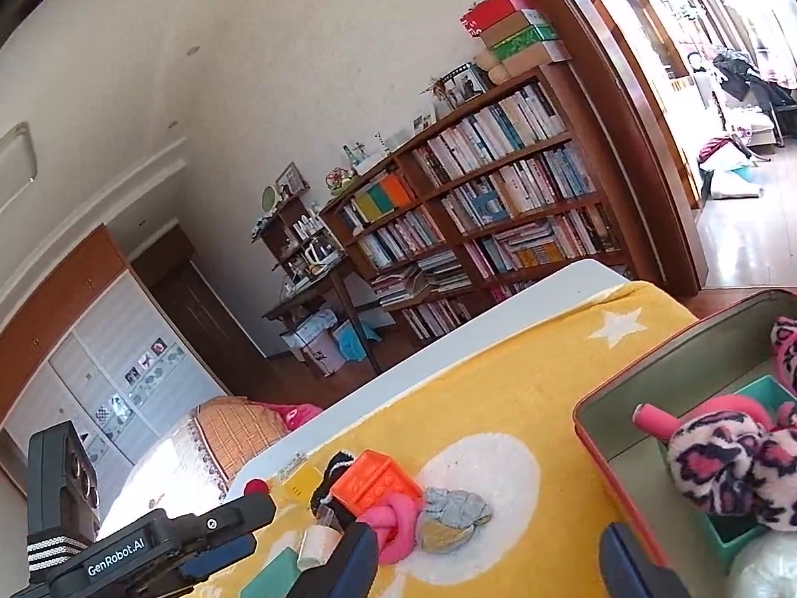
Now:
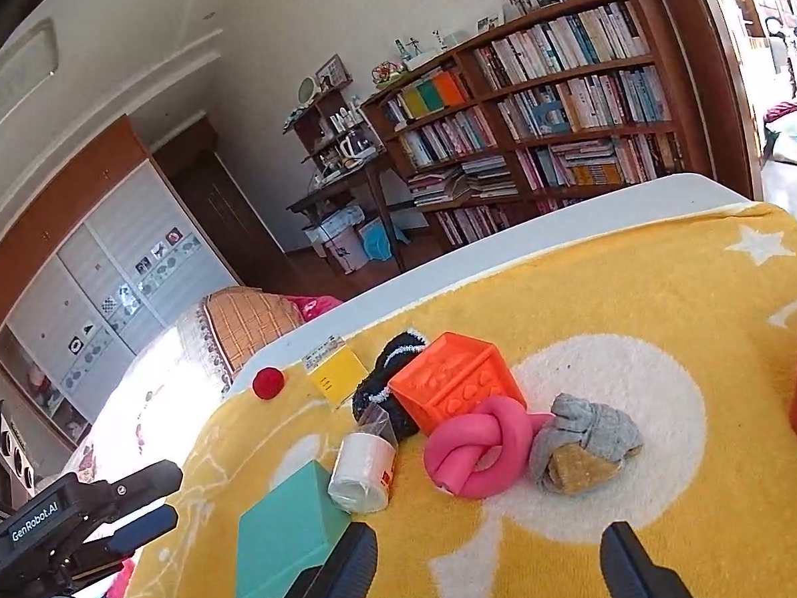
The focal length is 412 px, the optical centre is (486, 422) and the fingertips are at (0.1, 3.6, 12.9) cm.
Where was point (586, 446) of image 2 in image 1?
[441, 520]
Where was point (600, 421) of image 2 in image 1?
[450, 503]
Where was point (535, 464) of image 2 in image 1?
[418, 536]
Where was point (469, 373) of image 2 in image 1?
[376, 478]
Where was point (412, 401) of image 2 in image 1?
[343, 502]
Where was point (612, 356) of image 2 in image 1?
[485, 450]
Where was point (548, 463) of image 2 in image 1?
[422, 534]
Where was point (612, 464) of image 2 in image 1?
[461, 530]
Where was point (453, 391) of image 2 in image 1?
[367, 492]
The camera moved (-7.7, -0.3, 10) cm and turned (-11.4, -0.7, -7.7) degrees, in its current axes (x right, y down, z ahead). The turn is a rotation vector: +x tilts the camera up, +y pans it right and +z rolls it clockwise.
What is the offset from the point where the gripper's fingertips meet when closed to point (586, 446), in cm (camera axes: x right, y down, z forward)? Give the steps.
In image 1: (441, 520)
Lens distortion: small
Without the rotation = (441, 520) rotated by (11.4, 0.7, 7.7) degrees = (440, 430)
Shift in x = 440 - 586 = -146 px
Pixels from centre = 440 - 486 = -46 px
Depth = (focal length × move right - pixels from centre × move ahead) / shift = (412 × (-7.7) - (-46) × 10) / (-146) = (-3172.4 - (-460)) / (-146) = -2712.4 / (-146) = 18.6 cm
Right of the camera = (x - centre x) × depth / focal length = (586 - 486) × 18.6 / 412 = 4.5 cm
Down from the camera = (y - centre y) × depth / focal length = (446 - 422) × 18.6 / 412 = 1.1 cm
Offset = (right, down, depth) - fingertips = (4.5, 1.1, 18.6) - (0.1, 3.6, 12.9) = (4.4, -2.5, 5.7) cm
Would the fingertips close on that exact spot? no
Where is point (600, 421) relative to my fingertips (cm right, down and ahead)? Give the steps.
In image 1: (450, 503)
Lens distortion: small
Without the rotation = (450, 503) rotated by (11.4, 0.7, 7.7) degrees = (451, 415)
Shift in x = 451 - 600 = -149 px
Pixels from centre = 451 - 486 = -35 px
Depth = (focal length × move right - pixels from centre × move ahead) / shift = (412 × (-7.7) - (-35) × 10) / (-149) = (-3172.4 - (-350)) / (-149) = -2822.4 / (-149) = 18.9 cm
Right of the camera ≈ 5.4 cm
Down from the camera ≈ 0.0 cm
Offset = (right, down, depth) - fingertips = (5.4, 0.0, 18.9) - (0.1, 3.6, 12.9) = (5.3, -3.6, 6.0) cm
Would the fingertips close on that exact spot? no
